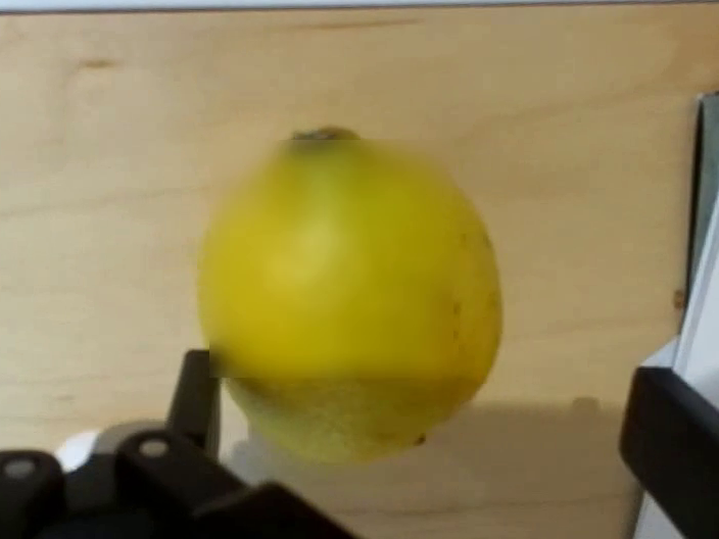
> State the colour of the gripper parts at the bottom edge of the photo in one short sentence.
The gripper parts are black.
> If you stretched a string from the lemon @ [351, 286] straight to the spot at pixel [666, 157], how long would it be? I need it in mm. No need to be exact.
Straight-line distance, the lemon @ [351, 286] to the spot at pixel [666, 157]: 109 mm.
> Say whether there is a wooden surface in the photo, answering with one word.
Yes
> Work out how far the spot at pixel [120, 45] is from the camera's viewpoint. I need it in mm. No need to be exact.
The photo places the spot at pixel [120, 45] at a depth of 173 mm.
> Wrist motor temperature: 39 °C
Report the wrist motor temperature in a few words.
39 °C
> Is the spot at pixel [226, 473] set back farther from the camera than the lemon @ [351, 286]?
nope
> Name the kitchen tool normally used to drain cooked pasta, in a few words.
A colander
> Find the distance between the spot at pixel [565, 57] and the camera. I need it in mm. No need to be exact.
From where the picture was taken, the spot at pixel [565, 57] is about 196 mm away.
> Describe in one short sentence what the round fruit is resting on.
The round fruit is on a wooden surface.
